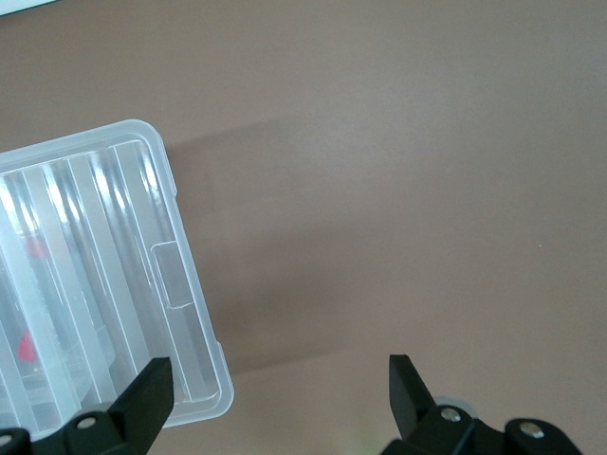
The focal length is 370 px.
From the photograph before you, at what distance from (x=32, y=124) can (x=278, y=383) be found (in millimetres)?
618

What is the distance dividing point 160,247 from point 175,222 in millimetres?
64

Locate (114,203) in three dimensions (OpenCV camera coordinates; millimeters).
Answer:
(-279, -37, 532)

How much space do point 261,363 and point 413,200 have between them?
39.5 cm

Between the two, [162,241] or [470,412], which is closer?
[162,241]

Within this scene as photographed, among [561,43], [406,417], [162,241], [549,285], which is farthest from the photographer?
[549,285]

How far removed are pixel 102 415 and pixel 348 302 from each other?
0.554 m

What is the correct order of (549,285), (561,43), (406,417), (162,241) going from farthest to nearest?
1. (549,285)
2. (561,43)
3. (162,241)
4. (406,417)

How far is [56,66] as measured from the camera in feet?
1.964

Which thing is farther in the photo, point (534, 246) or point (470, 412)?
point (470, 412)

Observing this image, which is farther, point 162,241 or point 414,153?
point 414,153

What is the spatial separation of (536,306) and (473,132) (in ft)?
1.060

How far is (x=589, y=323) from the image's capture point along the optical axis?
637mm

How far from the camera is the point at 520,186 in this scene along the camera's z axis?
0.606 meters

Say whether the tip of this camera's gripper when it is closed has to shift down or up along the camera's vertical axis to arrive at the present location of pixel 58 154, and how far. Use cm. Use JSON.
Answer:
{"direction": "up", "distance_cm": 14.8}

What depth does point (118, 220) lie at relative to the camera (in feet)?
1.762

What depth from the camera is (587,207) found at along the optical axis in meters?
0.608

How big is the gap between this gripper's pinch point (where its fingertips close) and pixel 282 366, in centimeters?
53.6

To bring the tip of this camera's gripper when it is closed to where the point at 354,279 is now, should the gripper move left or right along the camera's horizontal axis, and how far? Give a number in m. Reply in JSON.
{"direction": "right", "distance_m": 0.094}

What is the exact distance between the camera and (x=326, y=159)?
0.609 m

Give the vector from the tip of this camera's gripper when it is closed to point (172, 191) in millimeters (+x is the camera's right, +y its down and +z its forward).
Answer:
(-147, -103, 268)

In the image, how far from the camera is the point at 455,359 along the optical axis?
2.143 feet

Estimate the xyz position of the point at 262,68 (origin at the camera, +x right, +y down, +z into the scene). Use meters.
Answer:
(-0.070, -0.259, 0.591)

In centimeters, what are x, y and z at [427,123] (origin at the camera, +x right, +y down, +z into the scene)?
(19.8, -17.2, 59.6)

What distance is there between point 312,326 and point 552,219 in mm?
448

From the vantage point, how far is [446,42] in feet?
1.894

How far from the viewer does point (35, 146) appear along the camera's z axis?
0.429 metres
